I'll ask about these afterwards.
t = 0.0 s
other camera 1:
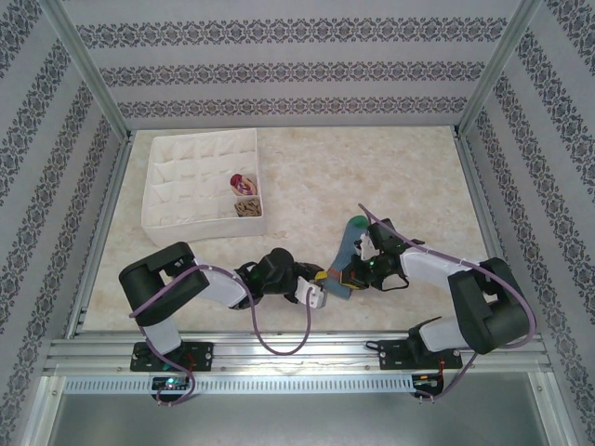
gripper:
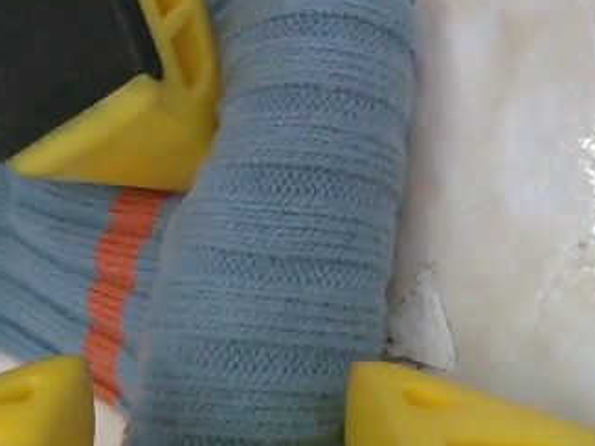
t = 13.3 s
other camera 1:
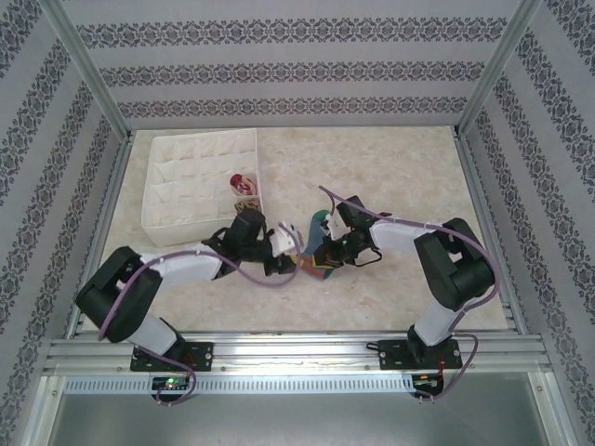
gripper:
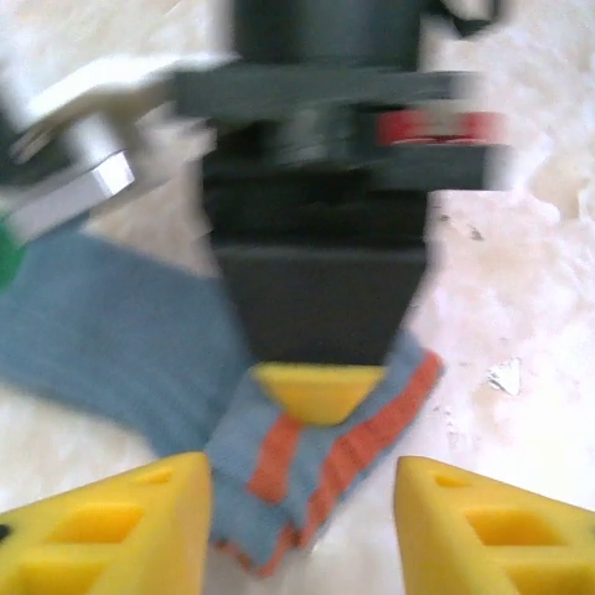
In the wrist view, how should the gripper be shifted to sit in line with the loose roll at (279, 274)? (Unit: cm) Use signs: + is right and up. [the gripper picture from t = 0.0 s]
[+0.8, +1.0]

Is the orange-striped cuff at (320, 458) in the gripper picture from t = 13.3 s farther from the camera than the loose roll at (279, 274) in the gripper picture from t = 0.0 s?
Yep

